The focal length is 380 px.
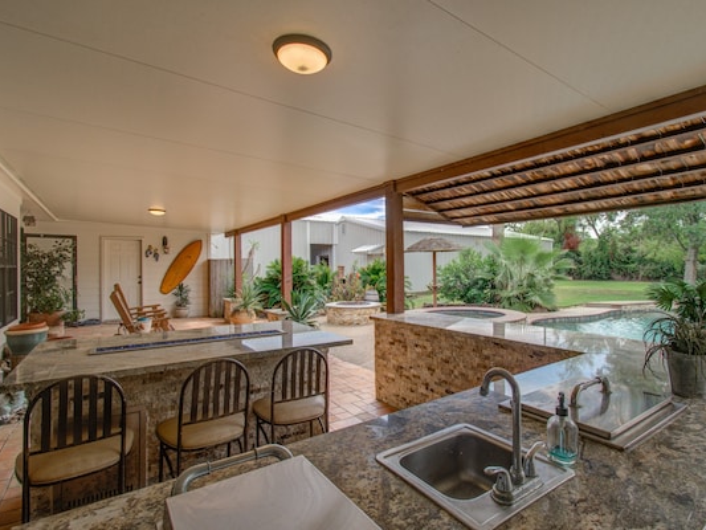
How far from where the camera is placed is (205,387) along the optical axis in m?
2.04

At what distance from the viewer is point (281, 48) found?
167 centimetres

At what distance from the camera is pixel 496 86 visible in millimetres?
2041

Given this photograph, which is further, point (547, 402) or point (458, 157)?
point (458, 157)

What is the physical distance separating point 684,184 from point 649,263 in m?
8.25

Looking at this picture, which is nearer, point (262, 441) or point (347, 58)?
point (347, 58)

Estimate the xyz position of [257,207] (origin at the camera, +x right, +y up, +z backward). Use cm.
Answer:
(-153, 94, -633)

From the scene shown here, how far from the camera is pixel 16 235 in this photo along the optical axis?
606 cm

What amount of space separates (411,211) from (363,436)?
4027 mm

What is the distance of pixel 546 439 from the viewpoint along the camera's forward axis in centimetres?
126

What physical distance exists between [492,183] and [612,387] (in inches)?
107

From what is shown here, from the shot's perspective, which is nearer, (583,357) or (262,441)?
(583,357)

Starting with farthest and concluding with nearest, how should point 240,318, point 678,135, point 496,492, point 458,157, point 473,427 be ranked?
point 240,318 → point 458,157 → point 678,135 → point 473,427 → point 496,492

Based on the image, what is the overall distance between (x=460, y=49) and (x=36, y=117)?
2.69 meters

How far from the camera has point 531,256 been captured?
29.1 ft

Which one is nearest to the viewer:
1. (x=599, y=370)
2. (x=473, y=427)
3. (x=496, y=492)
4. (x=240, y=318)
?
(x=496, y=492)

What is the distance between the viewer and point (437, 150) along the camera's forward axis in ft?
10.4

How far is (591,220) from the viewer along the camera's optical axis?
13949mm

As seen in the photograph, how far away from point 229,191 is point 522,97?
3909mm

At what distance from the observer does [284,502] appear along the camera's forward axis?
3.20ft

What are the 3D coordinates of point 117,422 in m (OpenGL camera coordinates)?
(-1.36, -0.91, -2.31)

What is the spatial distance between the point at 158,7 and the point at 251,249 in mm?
11257

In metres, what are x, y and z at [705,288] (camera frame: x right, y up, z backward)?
(1.65, -0.11, -1.67)
